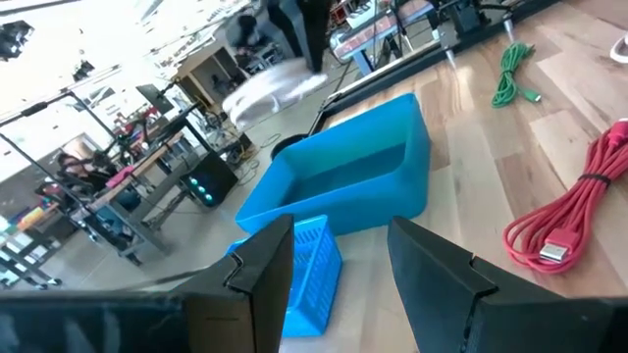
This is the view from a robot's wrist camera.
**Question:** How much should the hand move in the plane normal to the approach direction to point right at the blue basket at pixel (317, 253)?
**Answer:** It's 1.0cm to the left and 11.2cm down in the gripper's frame.

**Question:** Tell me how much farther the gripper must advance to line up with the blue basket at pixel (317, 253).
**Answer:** 16.2cm ahead.

